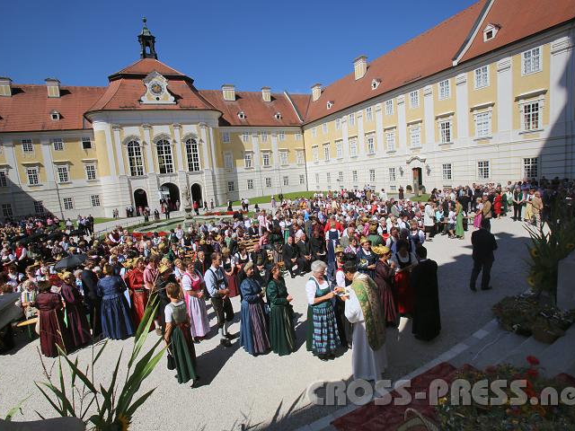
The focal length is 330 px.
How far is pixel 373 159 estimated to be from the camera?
35981 mm

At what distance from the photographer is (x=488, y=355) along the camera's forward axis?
17.3 ft

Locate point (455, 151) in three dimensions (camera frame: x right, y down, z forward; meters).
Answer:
(13.77, -5.25, 27.00)

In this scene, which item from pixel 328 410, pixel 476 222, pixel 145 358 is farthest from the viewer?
pixel 476 222

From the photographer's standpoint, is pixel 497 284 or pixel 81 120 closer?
pixel 497 284

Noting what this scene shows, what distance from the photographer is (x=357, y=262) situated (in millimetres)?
7467

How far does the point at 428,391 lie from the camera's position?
15.5 ft

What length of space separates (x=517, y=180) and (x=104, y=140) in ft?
120

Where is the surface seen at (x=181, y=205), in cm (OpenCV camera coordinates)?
(-1194, -116, 3668)

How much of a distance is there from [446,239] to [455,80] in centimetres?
1823

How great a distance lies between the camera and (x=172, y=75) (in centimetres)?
3723

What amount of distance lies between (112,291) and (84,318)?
85 centimetres

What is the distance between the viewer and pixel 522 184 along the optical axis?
19.8 metres

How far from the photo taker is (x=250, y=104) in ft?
156

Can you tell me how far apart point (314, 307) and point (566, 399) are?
3.41 m

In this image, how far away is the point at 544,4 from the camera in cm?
2164

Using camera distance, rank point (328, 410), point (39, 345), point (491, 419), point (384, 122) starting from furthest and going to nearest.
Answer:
1. point (384, 122)
2. point (39, 345)
3. point (328, 410)
4. point (491, 419)

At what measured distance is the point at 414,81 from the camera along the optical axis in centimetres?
2936

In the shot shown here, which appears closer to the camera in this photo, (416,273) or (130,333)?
(416,273)

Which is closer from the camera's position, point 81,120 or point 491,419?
point 491,419

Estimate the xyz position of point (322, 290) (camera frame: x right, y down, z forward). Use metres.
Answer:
(0.62, 1.31, 5.74)

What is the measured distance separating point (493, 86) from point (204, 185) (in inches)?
1134

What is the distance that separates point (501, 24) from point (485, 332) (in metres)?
26.7
